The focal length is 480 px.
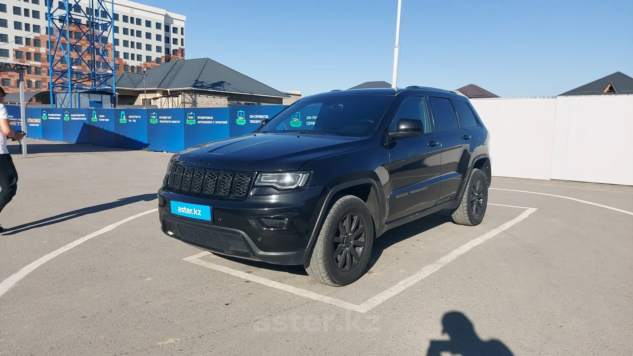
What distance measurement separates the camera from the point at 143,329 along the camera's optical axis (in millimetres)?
3363

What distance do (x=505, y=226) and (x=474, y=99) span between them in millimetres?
7749

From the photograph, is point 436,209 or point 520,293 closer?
point 520,293

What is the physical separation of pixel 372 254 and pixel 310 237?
5.37 feet

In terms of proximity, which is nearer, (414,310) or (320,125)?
(414,310)

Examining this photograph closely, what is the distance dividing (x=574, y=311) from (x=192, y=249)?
3776 mm

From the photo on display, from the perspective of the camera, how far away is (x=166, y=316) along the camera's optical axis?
357 cm

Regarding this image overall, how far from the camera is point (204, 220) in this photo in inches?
156

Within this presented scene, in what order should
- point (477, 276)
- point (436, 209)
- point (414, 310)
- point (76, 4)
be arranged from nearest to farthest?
point (414, 310)
point (477, 276)
point (436, 209)
point (76, 4)

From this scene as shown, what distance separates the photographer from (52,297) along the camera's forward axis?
396 centimetres

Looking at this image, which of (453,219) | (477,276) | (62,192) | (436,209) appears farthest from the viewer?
(62,192)

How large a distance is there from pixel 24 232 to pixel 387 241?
180 inches

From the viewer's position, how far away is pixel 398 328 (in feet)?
11.2

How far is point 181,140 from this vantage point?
20531 mm

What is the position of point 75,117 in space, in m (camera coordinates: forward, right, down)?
(27.92, -13.93, -3.51)

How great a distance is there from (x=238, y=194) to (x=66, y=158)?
1569 cm

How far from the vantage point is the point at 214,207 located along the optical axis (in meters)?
3.87

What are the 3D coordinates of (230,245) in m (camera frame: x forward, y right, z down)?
(3.90, -0.69, 0.55)

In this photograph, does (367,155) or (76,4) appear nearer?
(367,155)

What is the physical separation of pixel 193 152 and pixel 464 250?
10.4ft

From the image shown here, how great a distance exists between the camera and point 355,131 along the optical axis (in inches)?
185

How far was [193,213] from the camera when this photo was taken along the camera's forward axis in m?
4.04

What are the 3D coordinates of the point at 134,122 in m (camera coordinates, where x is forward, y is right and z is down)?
(23.05, -8.69, -2.64)
